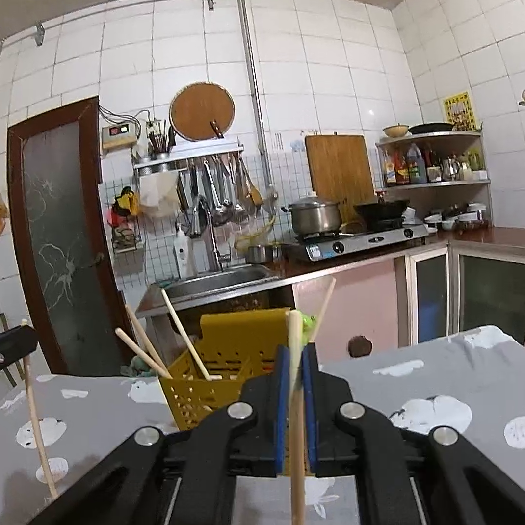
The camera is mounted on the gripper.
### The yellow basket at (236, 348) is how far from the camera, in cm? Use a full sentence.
From where the picture was taken, the yellow basket at (236, 348) is about 32.8 centimeters away.

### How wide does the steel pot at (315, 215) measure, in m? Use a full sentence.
The physical width of the steel pot at (315, 215) comes out to 0.227 meters.

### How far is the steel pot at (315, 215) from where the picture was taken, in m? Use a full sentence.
From the viewpoint of this photo, the steel pot at (315, 215) is 1.366 meters away.

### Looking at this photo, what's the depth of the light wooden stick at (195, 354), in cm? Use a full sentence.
From the lens, the light wooden stick at (195, 354) is about 32.7 centimeters away.

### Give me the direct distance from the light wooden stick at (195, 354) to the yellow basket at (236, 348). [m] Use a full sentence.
The distance separating the light wooden stick at (195, 354) and the yellow basket at (236, 348) is roughly 0.050 meters.

